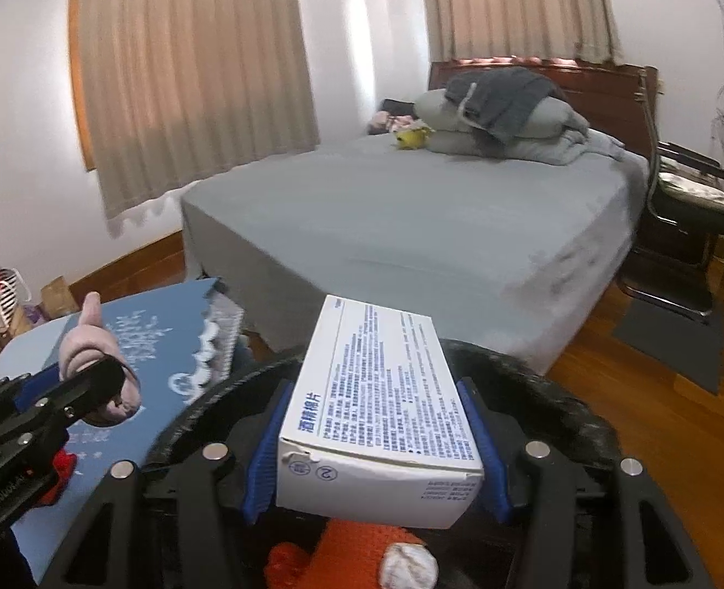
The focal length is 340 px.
Operator: how far is the spot at pixel (401, 173) from the white box near (381, 396) in real life
Robot: The distance separating the white box near (381, 396) and the spot at pixel (401, 173) is roughly 114.7 cm.
Operator: Checking: how far is the white box near (381, 396) from my camera right now?
Robot: The image puts the white box near (381, 396) at a depth of 10.1 cm.
Operator: Let me know the depth of the spot at pixel (498, 83).
Robot: Relative to the camera, the spot at pixel (498, 83) sits at a depth of 104.0 cm.
Operator: Which is the closer of the two, the spot at pixel (612, 392) or the spot at pixel (114, 152)?
Robot: Depth-wise, of the spot at pixel (612, 392) and the spot at pixel (114, 152), the nearer is the spot at pixel (612, 392).
Operator: Judging from the image, how far is the spot at pixel (498, 83) from the spot at pixel (362, 158)?
Robot: A string stretched from the spot at pixel (498, 83) to the spot at pixel (362, 158) would measure 70.6 cm.
